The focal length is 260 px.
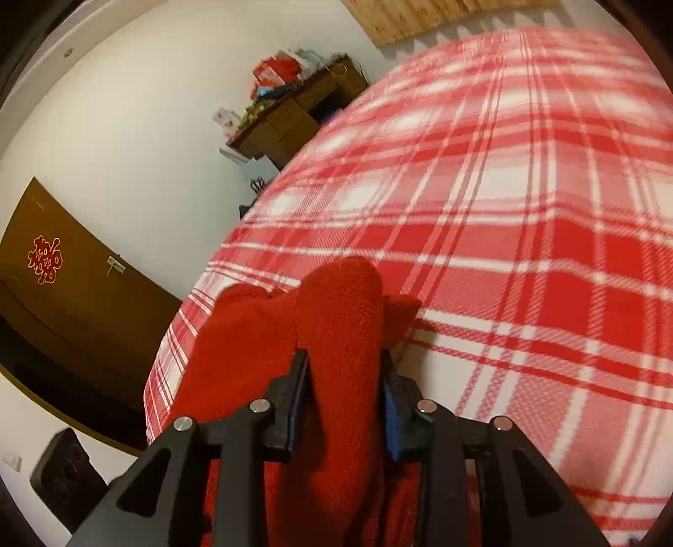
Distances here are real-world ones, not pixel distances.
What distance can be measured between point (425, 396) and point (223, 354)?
0.146 meters

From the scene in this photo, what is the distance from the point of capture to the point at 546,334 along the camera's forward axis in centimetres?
9.3

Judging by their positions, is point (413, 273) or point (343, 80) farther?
point (343, 80)

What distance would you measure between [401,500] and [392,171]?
28.5cm

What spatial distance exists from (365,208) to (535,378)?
0.216m

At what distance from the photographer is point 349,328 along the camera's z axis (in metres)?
0.099

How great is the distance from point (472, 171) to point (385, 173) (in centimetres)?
10.6

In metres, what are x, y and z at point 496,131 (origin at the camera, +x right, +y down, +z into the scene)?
(0.154, -0.156, 0.183)

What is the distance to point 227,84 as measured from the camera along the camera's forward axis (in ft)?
4.838

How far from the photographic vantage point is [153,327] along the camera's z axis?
1.413 meters

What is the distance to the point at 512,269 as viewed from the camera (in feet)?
0.402

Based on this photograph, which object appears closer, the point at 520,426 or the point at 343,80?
the point at 520,426

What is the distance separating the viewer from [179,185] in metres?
1.503

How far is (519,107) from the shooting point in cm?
17.6

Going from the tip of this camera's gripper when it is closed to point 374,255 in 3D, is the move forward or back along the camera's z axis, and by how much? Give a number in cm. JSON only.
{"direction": "forward", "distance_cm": 7.6}

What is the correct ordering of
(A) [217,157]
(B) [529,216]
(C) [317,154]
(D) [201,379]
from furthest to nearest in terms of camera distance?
1. (A) [217,157]
2. (C) [317,154]
3. (D) [201,379]
4. (B) [529,216]

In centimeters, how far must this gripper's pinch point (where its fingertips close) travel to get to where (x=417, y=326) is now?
5.0

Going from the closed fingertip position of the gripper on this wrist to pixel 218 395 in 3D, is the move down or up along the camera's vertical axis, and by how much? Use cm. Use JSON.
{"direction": "down", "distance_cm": 3.7}

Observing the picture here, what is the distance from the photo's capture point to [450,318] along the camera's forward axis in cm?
13.6

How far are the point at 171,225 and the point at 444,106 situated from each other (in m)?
1.866

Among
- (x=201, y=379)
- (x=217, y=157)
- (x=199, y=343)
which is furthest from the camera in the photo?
(x=217, y=157)

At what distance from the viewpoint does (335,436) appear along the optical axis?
8.1 centimetres

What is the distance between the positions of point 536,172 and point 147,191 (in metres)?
2.030

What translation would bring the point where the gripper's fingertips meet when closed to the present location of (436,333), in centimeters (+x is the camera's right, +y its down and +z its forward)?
(5.3, -1.2, 0.8)

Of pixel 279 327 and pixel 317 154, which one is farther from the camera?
pixel 317 154

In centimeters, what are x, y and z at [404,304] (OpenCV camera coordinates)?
(3.2, 0.8, 12.8)

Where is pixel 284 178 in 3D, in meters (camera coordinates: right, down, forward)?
(-0.115, -0.229, 0.488)
